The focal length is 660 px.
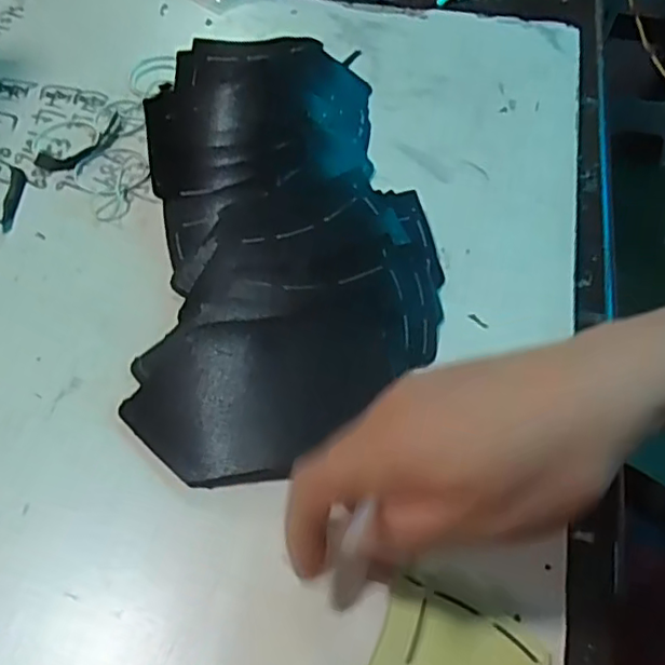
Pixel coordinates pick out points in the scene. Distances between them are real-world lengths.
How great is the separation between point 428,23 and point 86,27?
283 mm

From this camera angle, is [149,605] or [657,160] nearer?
[149,605]

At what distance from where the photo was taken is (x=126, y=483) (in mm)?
315

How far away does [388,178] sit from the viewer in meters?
0.440

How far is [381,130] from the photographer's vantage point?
0.467 meters

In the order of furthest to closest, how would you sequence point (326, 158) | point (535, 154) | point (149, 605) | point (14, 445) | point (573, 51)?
point (573, 51) > point (535, 154) > point (326, 158) > point (14, 445) > point (149, 605)

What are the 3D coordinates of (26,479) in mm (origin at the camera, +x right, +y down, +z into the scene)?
(-147, 71, 319)

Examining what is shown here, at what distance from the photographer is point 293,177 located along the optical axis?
1.302 feet

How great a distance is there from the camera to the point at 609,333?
0.259 m

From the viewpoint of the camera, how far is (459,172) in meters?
0.442

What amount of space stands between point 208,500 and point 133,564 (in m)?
0.042

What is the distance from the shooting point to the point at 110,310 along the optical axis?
37.6cm

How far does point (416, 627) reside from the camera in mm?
276

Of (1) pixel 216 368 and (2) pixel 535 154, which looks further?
(2) pixel 535 154

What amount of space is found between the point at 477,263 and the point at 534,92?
168 mm

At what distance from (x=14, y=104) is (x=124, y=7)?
15.0cm

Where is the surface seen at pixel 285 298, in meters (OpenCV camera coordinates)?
(-0.025, -0.018, 0.350)

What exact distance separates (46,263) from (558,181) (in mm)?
328

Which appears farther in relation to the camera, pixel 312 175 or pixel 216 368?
pixel 312 175

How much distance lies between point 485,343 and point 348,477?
155 mm

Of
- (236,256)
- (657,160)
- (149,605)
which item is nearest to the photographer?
(149,605)

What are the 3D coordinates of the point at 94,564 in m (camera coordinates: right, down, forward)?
(-0.106, 0.103, 0.297)

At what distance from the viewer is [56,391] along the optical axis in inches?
13.74
